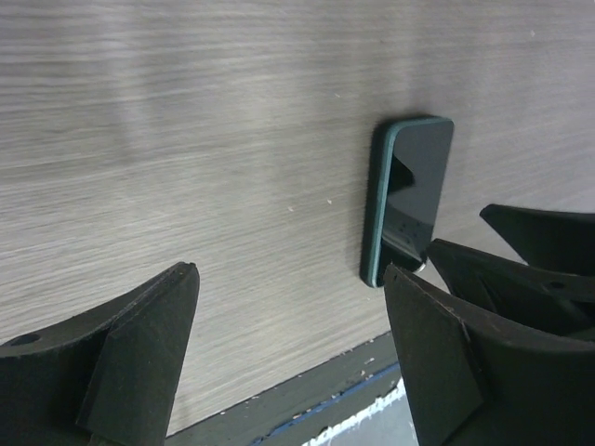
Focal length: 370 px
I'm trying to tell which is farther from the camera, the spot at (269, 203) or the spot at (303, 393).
the spot at (303, 393)

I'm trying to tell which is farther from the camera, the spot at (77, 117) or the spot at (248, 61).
the spot at (248, 61)

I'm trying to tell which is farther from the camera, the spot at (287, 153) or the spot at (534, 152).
the spot at (534, 152)

